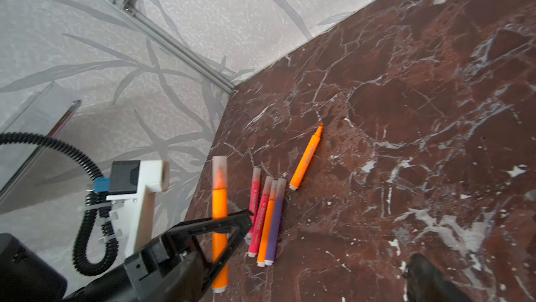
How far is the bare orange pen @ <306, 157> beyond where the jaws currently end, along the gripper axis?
About 28.5 cm, forward only.

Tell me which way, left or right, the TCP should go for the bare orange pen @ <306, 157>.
My answer: right.

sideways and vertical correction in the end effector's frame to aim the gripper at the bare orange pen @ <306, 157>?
The gripper should go 1.2 cm right and 13.5 cm down.

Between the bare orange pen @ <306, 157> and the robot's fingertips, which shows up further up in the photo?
The bare orange pen @ <306, 157> is further up in the photo.

